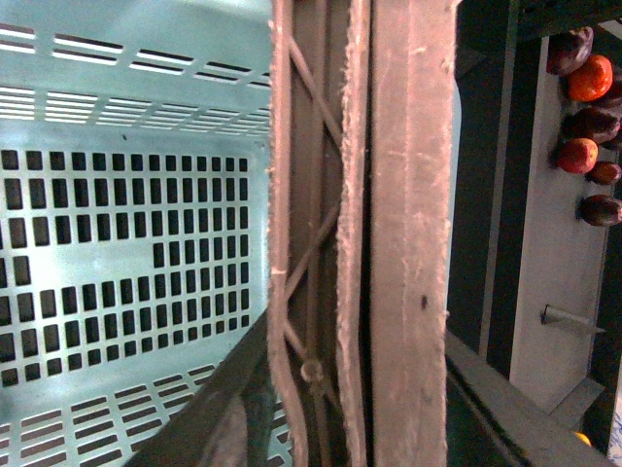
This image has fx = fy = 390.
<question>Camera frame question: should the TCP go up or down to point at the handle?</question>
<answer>Up</answer>
